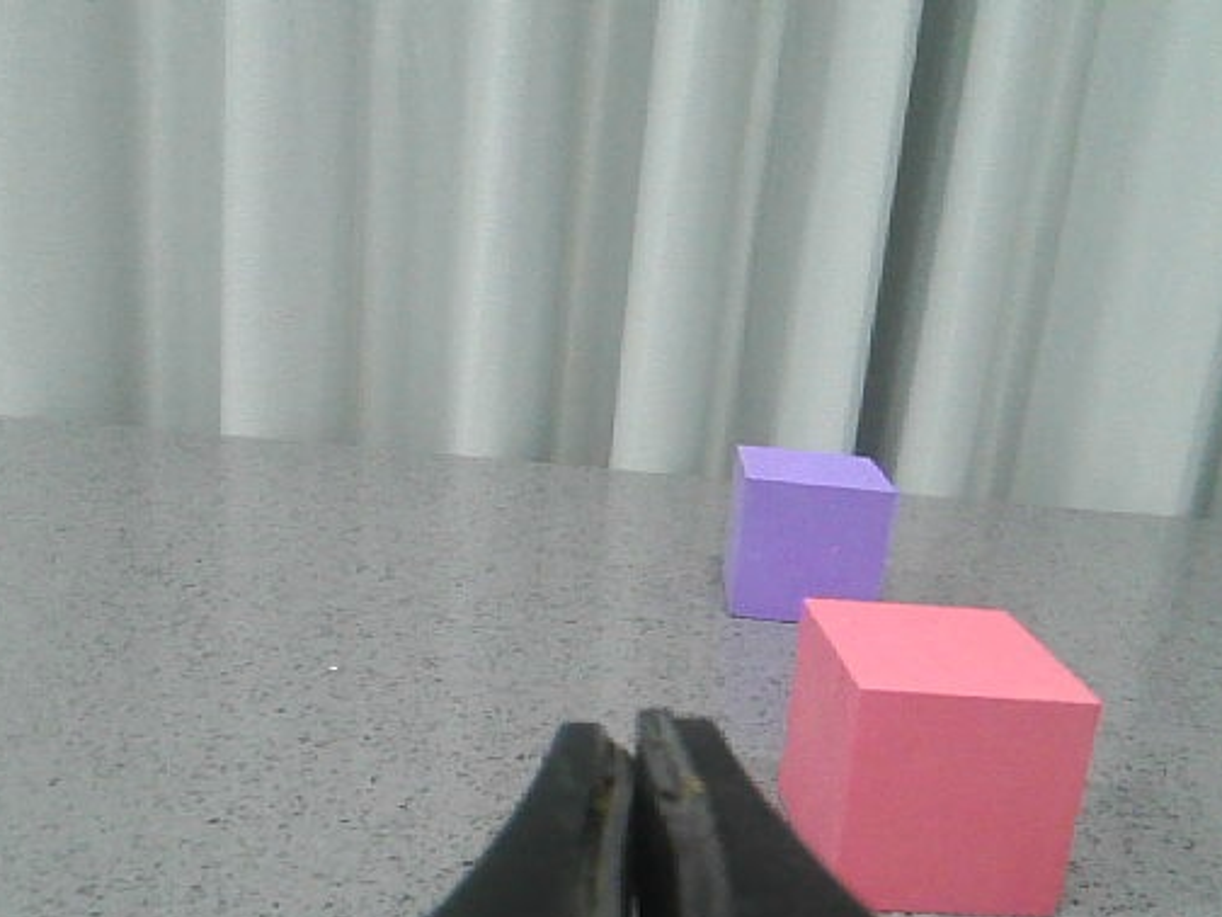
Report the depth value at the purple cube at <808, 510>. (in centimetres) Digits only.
47.6

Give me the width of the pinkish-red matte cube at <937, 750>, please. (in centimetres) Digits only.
8.1

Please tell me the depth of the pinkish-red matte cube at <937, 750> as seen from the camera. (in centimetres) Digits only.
28.7

